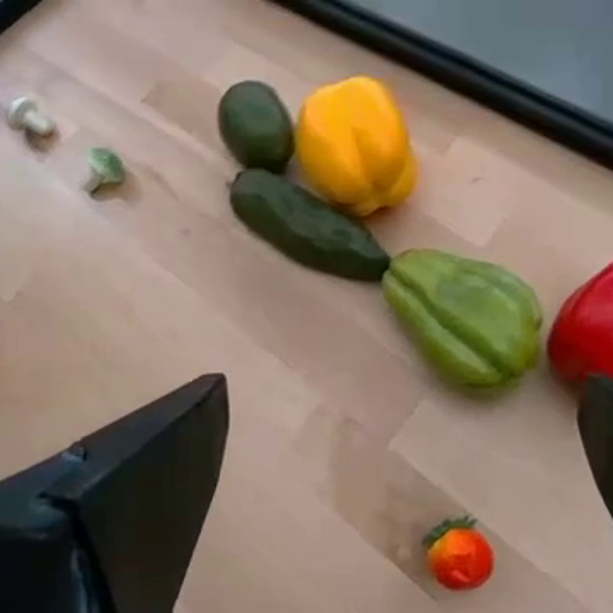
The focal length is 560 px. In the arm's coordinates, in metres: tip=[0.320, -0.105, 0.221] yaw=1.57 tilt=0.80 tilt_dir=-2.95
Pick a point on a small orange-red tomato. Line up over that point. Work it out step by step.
Small orange-red tomato: at (458, 557)
Going straight down, the gripper lands at: (450, 502)
Offset right in the image ≈ 0.004 m
Offset up in the image ≈ -0.029 m
Image right, in the arm's axes = (cos(yaw), sin(yaw)) = (cos(1.57), sin(1.57)) = (0.001, 1.000)
Image up, in the arm's axes = (-sin(yaw), cos(yaw)) = (-1.000, 0.001)
Move = offset right × image right + offset up × image up = 0.004 × (0.001, 1.000) + (-0.029) × (-1.000, 0.001) = (0.029, 0.004) m
New position = tip + move = (0.320, -0.105) + (0.029, 0.004) = (0.349, -0.101) m
Length of the move = √(0.029² + 0.004²) = 0.029 m
Lined up before moving (within 0.02 m)? 0.029 ≥ 0.02, so no
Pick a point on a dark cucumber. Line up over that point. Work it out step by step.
Dark cucumber: at (307, 222)
Going straight down, the gripper lands at: (450, 502)
Offset right in the image ≈ -0.081 m
Offset up in the image ≈ 0.173 m
Image right, in the arm's axes = (cos(yaw), sin(yaw)) = (cos(1.57), sin(1.57)) = (0.001, 1.000)
Image up, in the arm's axes = (-sin(yaw), cos(yaw)) = (-1.000, 0.001)
Move = offset right × image right + offset up × image up = -0.081 × (0.001, 1.000) + 0.173 × (-1.000, 0.001) = (-0.173, -0.081) m
New position = tip + move = (0.320, -0.105) + (-0.173, -0.081) = (0.147, -0.186) m
Length of the move = √((-0.173)² + (-0.081)²) = 0.191 m
Lined up before moving (within 0.02 m)? 0.191 ≥ 0.02, so no
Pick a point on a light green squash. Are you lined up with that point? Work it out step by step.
Light green squash: at (467, 314)
Going straight down, the gripper lands at: (450, 502)
Offset right in the image ≈ 0.017 m
Offset up in the image ≈ 0.091 m
Image right, in the arm's axes = (cos(yaw), sin(yaw)) = (cos(1.57), sin(1.57)) = (0.001, 1.000)
Image up, in the arm's axes = (-sin(yaw), cos(yaw)) = (-1.000, 0.001)
Move = offset right × image right + offset up × image up = 0.017 × (0.001, 1.000) + 0.091 × (-1.000, 0.001) = (-0.091, 0.017) m
New position = tip + move = (0.320, -0.105) + (-0.091, 0.017) = (0.229, -0.088) m
Length of the move = √((-0.091)² + 0.017²) = 0.093 m
Lined up (within 0.02 m)? 0.093 ≥ 0.02, so no
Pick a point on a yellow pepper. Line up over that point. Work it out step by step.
Yellow pepper: at (355, 143)
Going straight down, the gripper lands at: (450, 502)
Offset right in the image ≈ -0.042 m
Offset up in the image ≈ 0.204 m
Image right, in the arm's axes = (cos(yaw), sin(yaw)) = (cos(1.57), sin(1.57)) = (0.001, 1.000)
Image up, in the arm's axes = (-sin(yaw), cos(yaw)) = (-1.000, 0.001)
Move = offset right × image right + offset up × image up = -0.042 × (0.001, 1.000) + 0.204 × (-1.000, 0.001) = (-0.204, -0.042) m
New position = tip + move = (0.320, -0.105) + (-0.204, -0.042) = (0.116, -0.147) m
Length of the move = √((-0.204)² + (-0.042)²) = 0.208 m
Lined up before moving (within 0.02 m)? 0.208 ≥ 0.02, so no
